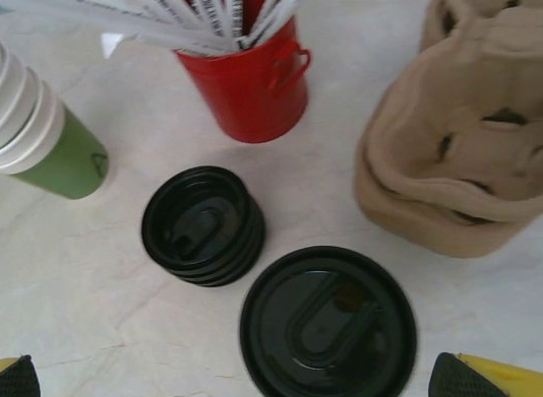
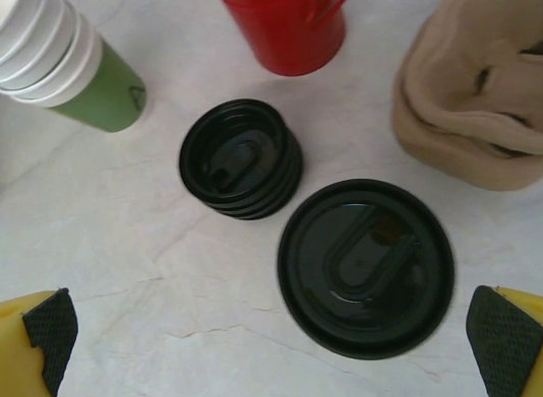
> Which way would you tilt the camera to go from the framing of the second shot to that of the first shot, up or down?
up
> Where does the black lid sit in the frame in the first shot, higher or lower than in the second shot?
lower
